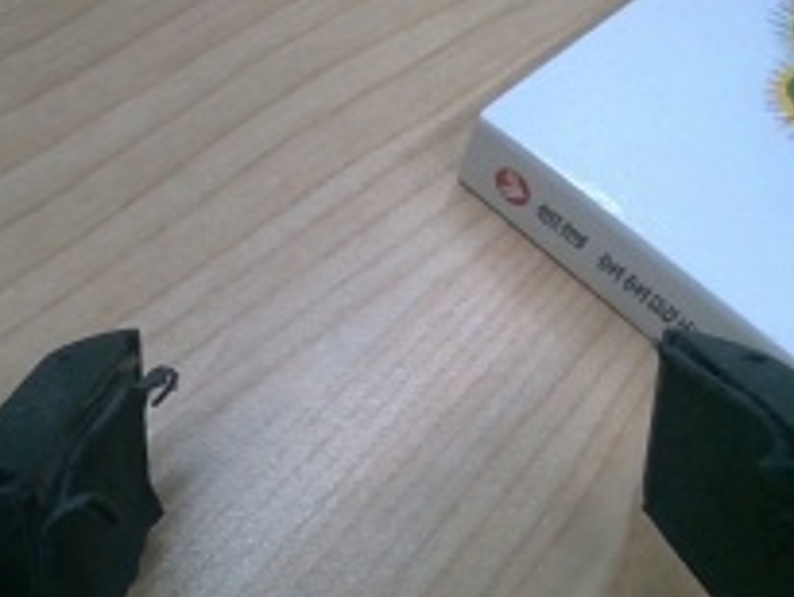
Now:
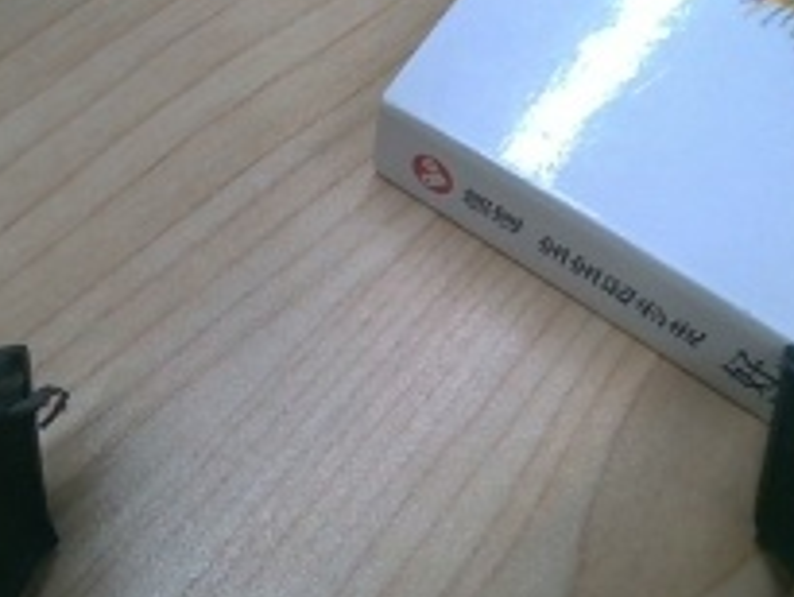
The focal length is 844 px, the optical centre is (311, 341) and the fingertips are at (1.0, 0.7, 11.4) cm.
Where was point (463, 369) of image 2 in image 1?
[531, 360]
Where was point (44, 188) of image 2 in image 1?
[158, 173]
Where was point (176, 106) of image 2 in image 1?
[276, 109]
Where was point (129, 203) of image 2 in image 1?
[236, 193]
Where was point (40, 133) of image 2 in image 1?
[153, 124]
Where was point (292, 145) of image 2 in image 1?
[382, 152]
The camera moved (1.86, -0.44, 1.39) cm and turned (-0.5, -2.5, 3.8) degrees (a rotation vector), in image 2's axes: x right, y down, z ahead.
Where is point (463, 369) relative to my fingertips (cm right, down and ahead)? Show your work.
In image 1: (531, 360)
Lens distortion: small
Without the rotation = (531, 360) rotated by (0.5, 2.5, -3.8) degrees = (571, 337)
Parallax in x = 571 - 463 = 108 px
Pixels from centre = 571 - 311 = 260 px
Depth = (focal length * move right - pixels from centre * move ahead) / parallax = (844 * 1.86 - 260 * 1.39) / 108 = (1569.84 - 361.4) / 108 = 1208.44 / 108 = 11.2 cm
Right of the camera = (x - centre x) * depth / focal length = (463 - 311) * 11.2 / 844 = 2.0 cm
Down from the camera = (y - centre y) * depth / focal length = (369 - 341) * 11.2 / 844 = 0.4 cm
From the fingertips = (right, down, depth) - fingertips = (2.0, 0.4, 11.2) - (1.0, 0.7, 11.4) = (1.0, -0.3, -0.2) cm
Between the fingers? yes
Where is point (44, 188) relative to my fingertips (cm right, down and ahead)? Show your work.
In image 1: (158, 173)
Lens distortion: small
Without the rotation = (158, 173) rotated by (0.5, 2.5, -3.8) degrees = (185, 176)
Parallax in x = 185 - 44 = 141 px
Pixels from centre = 185 - 311 = -126 px
Depth = (focal length * move right - pixels from centre * move ahead) / parallax = (844 * 1.86 - (-126) * 1.39) / 141 = (1569.84 - (-175.14)) / 141 = 1744.98 / 141 = 12.4 cm
Right of the camera = (x - centre x) * depth / focal length = (44 - 311) * 12.4 / 844 = -3.9 cm
Down from the camera = (y - centre y) * depth / focal length = (188 - 341) * 12.4 / 844 = -2.2 cm
From the fingertips = (right, down, depth) - fingertips = (-3.9, -2.2, 12.4) - (1.0, 0.7, 11.4) = (-4.9, -2.9, 1.0) cm
Between the fingers? no
